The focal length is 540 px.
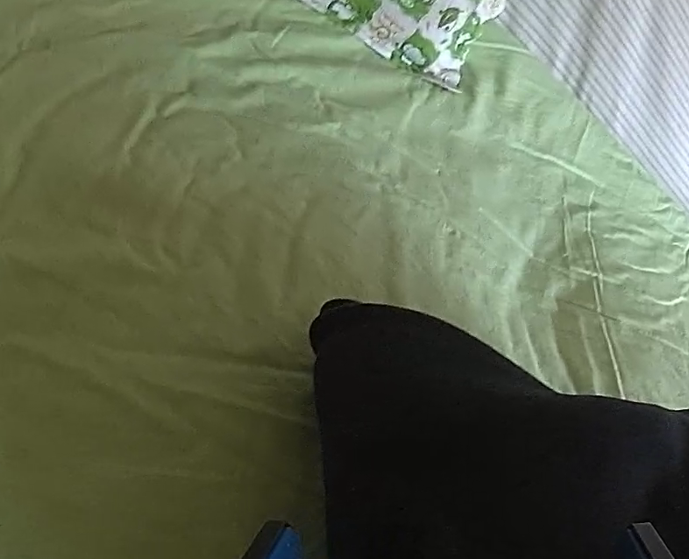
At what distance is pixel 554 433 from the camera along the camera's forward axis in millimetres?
163

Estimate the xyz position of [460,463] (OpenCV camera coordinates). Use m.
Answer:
(0.035, 0.057, 0.158)

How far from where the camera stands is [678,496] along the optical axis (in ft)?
0.554

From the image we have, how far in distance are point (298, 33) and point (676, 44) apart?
1.390 feet

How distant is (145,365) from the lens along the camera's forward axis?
0.187 metres

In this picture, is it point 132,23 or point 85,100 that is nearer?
point 85,100

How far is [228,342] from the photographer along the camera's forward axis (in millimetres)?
213

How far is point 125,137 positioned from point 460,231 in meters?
0.227

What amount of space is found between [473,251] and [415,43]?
21.6cm

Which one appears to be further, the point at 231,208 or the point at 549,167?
the point at 549,167

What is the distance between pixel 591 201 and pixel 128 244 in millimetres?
477

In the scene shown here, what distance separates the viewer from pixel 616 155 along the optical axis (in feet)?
1.865

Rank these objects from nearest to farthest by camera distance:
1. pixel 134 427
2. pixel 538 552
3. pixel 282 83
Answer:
pixel 538 552 → pixel 134 427 → pixel 282 83

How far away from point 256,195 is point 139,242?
0.240ft

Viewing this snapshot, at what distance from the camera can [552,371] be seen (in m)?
0.338

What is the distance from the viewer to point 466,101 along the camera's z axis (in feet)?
1.569

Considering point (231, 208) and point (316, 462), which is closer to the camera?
point (316, 462)

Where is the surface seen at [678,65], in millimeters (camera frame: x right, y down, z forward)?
(367, -275, 514)

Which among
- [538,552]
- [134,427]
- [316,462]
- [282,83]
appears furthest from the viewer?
[282,83]

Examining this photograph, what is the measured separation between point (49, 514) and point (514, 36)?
22.78 inches

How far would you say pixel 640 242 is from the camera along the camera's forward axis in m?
0.547

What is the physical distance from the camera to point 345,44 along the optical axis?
1.413 feet

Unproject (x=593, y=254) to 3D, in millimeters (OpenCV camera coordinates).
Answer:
(233, -30, 476)
